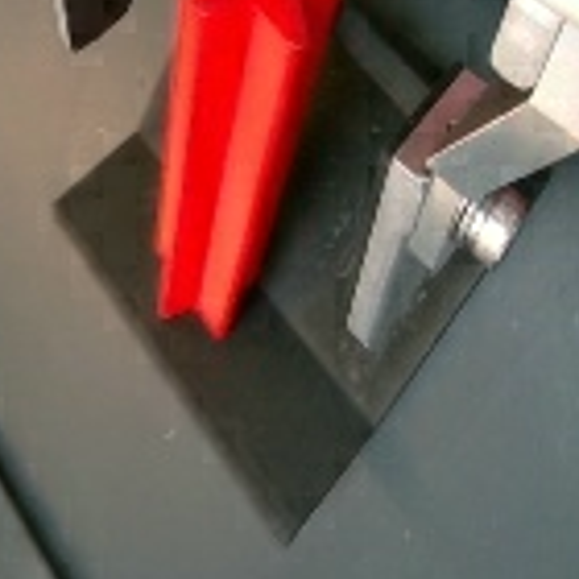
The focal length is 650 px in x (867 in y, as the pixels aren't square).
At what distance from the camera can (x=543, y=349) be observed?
0.197 metres

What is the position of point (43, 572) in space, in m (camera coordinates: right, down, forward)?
(-0.111, 0.096, 0.280)

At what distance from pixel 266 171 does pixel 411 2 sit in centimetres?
7.7

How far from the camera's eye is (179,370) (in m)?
0.209

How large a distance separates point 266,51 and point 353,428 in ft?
0.355

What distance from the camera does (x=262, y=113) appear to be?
0.145 meters

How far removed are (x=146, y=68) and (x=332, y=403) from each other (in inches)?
4.66

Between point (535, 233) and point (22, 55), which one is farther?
point (22, 55)

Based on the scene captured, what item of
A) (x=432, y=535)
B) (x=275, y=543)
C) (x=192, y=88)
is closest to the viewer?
(x=192, y=88)

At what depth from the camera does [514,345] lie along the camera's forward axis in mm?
200

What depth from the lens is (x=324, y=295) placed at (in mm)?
216

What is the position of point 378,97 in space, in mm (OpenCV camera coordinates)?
(26, -44, 201)

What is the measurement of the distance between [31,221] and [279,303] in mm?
129

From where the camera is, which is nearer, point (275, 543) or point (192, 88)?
point (192, 88)

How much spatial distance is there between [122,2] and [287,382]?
0.104 metres

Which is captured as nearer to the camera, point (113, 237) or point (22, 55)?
point (113, 237)

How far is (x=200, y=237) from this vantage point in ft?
0.615

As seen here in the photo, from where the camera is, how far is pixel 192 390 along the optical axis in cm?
20.7

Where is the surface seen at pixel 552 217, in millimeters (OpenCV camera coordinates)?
(72, -15, 193)

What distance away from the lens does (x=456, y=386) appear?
0.208 meters

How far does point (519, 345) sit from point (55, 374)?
0.625 ft

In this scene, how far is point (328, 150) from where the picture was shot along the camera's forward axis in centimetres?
21.0

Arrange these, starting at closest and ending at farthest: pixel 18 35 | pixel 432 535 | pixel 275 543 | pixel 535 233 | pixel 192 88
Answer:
pixel 192 88, pixel 535 233, pixel 432 535, pixel 275 543, pixel 18 35
